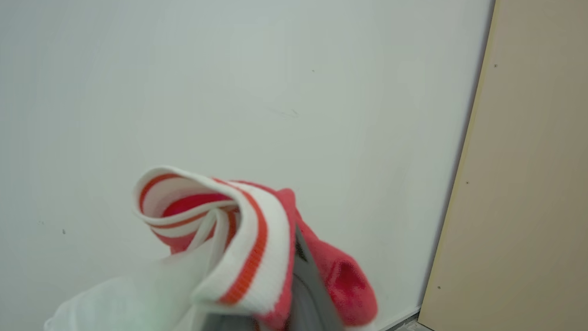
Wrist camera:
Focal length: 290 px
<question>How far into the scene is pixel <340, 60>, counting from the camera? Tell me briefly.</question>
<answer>The depth of pixel <340, 60> is 28.7 in.</answer>
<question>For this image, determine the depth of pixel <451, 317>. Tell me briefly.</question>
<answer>From the viewpoint of this photo, pixel <451, 317> is 50.1 in away.</answer>
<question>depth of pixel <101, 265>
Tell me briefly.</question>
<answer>Pixel <101, 265> sits 17.2 in from the camera.</answer>
